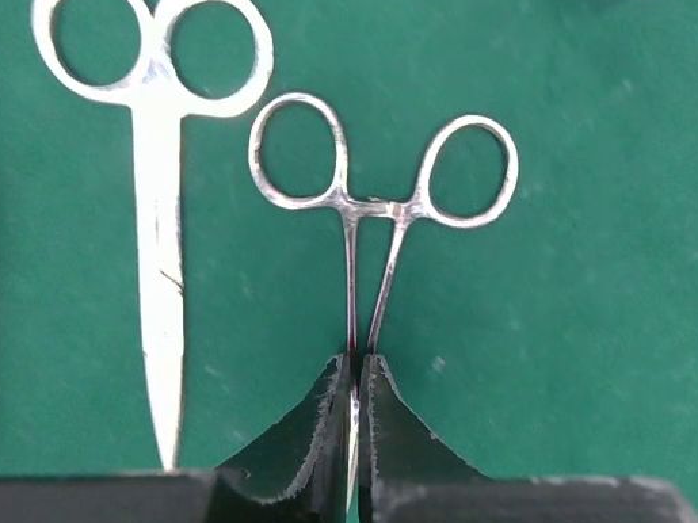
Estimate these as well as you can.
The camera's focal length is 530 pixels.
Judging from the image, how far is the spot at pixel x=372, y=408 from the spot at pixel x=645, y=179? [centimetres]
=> 9.0 cm
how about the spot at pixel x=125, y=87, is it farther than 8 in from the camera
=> Nope
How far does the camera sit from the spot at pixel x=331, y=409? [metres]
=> 0.101 m
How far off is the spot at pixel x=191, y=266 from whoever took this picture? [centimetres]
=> 14.2 cm
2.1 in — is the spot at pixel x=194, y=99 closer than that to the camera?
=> Nope
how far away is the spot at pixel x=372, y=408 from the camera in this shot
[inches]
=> 4.0 in
